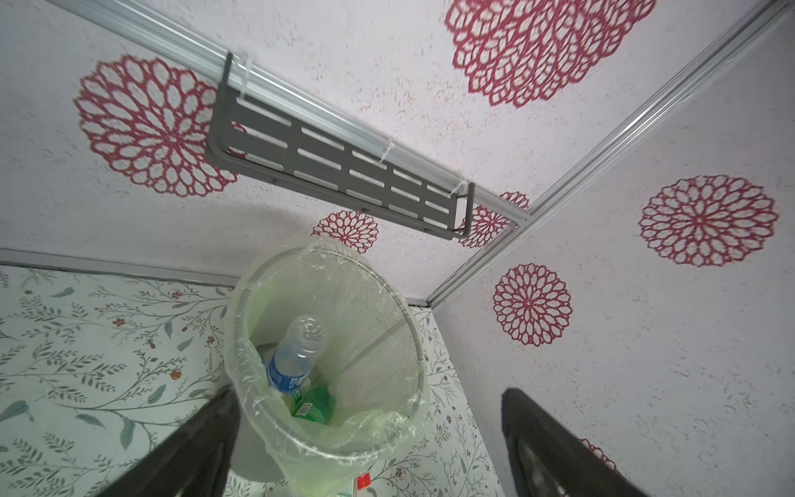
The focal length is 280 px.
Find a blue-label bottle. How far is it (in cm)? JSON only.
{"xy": [296, 357], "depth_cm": 43.3}
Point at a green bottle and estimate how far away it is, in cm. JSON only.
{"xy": [314, 402], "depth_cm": 50.8}
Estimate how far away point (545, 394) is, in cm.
69.4
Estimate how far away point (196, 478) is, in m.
0.073
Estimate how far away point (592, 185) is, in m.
0.676
